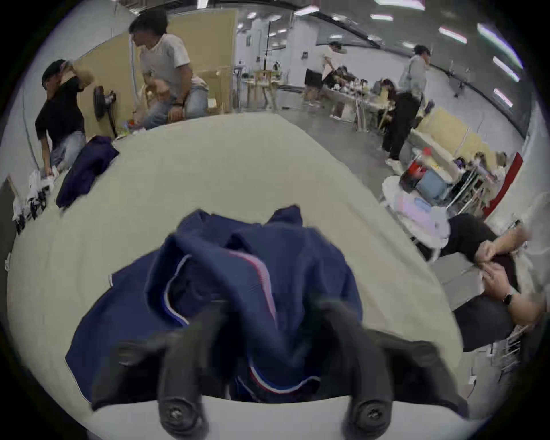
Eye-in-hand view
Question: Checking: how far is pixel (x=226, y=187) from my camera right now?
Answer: 299 millimeters.

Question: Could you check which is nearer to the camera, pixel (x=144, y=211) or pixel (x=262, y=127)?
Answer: Pixel (x=144, y=211).

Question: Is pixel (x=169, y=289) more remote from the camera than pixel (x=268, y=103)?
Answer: No.

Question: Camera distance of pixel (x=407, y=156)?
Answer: 1640 millimeters.

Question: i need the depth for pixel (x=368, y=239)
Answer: 260 millimeters.

